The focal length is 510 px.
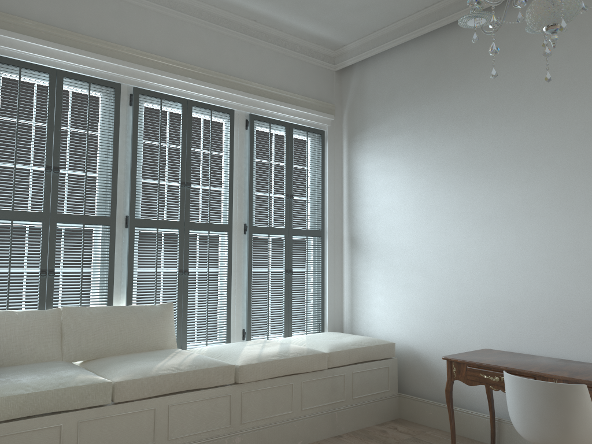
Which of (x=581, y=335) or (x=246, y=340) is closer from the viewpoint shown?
(x=581, y=335)

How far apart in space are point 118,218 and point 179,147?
0.72 metres

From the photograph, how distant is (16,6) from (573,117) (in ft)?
12.1

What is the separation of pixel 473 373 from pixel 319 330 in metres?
1.83

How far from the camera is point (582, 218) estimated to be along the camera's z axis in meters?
3.30

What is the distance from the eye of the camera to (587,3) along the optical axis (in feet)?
11.0

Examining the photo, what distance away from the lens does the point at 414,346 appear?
4.25 meters

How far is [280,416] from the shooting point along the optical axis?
11.4ft

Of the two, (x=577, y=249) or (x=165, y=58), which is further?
(x=165, y=58)

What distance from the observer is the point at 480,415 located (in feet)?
12.0

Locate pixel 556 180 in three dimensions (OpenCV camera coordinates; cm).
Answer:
(175, -28, 344)

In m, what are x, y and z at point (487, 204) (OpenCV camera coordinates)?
(1.43, -0.13, 3.82)

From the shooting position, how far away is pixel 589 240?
10.7ft

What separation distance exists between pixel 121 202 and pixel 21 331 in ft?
3.53

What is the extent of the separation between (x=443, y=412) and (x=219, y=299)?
1927 millimetres

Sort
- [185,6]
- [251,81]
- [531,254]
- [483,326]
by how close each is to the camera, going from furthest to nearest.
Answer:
[251,81] > [185,6] > [483,326] > [531,254]

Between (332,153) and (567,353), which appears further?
(332,153)

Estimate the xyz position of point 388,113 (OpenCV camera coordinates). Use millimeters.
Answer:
(833, -979, 4630)

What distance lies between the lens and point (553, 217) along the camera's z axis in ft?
11.3

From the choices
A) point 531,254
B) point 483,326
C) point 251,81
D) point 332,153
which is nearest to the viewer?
point 531,254

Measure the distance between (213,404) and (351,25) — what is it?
10.8 feet

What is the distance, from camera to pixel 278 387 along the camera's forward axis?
11.4 feet

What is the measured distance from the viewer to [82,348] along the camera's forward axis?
10.7ft
